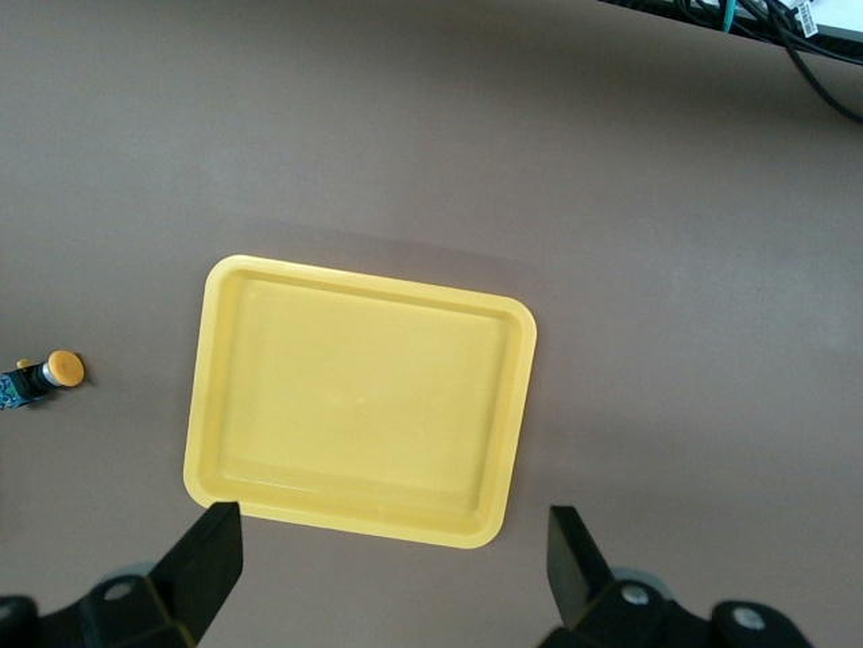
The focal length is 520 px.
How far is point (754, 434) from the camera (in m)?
0.558
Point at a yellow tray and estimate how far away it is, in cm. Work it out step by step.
Pixel: (358, 398)
Edges: (194, 377), (519, 428)
Span in the image = √((519 − 194)² + (428 − 377)²) = 329 px
Real span ≈ 33.1 cm
Depth = focal length × real span / span in the image = 520 × 33.1 / 329 = 52.3 cm
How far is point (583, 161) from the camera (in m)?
0.533
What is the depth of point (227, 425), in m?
0.554
